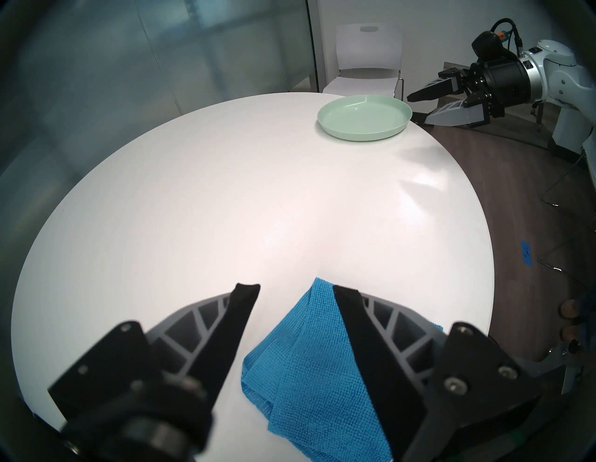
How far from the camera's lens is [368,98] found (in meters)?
0.48

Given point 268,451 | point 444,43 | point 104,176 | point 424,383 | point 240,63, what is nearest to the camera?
point 424,383

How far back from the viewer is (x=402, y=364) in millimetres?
64

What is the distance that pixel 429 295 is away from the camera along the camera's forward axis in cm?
20.7

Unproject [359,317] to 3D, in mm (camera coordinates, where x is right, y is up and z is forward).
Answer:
(26, -37, 93)

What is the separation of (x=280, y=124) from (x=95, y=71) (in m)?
0.65

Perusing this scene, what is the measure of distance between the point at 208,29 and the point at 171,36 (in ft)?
0.67

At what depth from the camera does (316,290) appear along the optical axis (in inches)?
8.63

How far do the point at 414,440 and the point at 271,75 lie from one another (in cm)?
159.6

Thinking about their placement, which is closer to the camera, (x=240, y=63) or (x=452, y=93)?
(x=452, y=93)

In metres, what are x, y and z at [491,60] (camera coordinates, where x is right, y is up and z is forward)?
(0.268, 0.233, 0.233)

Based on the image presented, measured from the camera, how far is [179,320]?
8.1cm

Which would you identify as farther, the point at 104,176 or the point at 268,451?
the point at 104,176

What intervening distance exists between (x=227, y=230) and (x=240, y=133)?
0.29m

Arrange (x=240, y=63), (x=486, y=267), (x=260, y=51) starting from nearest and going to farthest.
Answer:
1. (x=486, y=267)
2. (x=240, y=63)
3. (x=260, y=51)

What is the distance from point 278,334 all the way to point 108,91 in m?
0.90

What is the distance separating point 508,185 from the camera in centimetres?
123.9

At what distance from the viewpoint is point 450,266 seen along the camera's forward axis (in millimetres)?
221

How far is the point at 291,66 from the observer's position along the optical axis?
1.44 m

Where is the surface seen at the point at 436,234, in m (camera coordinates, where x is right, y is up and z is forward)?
(0.161, -0.006, 0.249)

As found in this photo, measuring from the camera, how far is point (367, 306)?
10.0 centimetres

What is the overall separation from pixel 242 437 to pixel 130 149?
0.73 meters

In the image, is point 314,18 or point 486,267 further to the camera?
point 314,18
